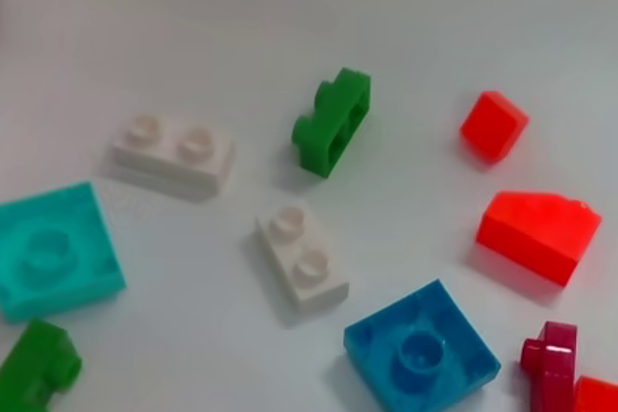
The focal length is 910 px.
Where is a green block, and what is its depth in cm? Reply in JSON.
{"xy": [341, 106], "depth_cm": 27.7}
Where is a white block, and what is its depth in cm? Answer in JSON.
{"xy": [308, 264], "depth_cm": 25.5}
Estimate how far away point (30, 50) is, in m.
0.287
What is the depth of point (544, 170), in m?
0.295
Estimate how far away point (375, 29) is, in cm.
31.2
